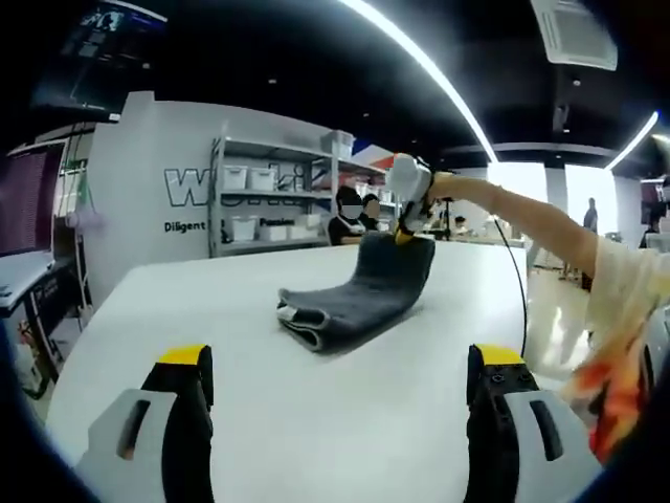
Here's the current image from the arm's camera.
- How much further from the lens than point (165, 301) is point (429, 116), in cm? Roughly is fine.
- In this image, point (429, 116) is behind point (165, 301) by roughly 282cm.
